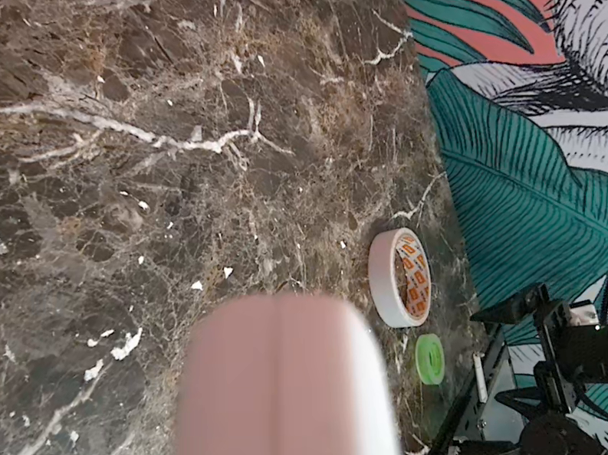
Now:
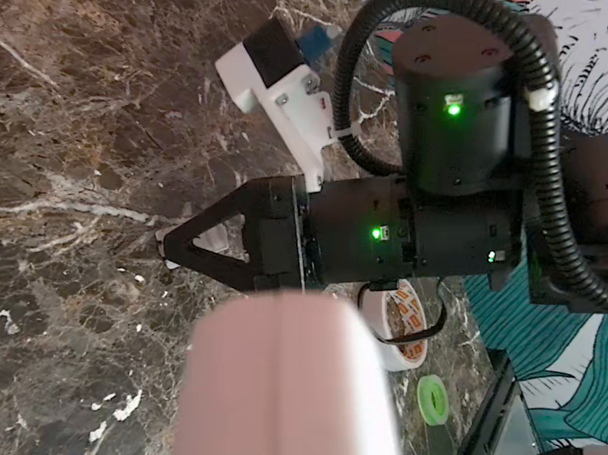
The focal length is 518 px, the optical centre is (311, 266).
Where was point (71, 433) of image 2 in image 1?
[64, 371]
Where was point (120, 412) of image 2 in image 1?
[118, 350]
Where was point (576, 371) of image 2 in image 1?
hidden
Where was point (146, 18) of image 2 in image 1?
out of view
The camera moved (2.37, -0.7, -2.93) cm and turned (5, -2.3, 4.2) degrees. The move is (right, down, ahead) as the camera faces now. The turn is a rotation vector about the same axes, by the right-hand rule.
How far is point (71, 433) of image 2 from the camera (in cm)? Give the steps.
Same point in image 1: (64, 371)
Lens distortion: small, but non-square pixels can throw off triangulation
Depth by eye ~ 26.5 cm
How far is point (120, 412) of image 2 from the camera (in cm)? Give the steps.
Same point in image 1: (118, 350)
Lens distortion: small, but non-square pixels can throw off triangulation
Depth by eye ~ 28.8 cm
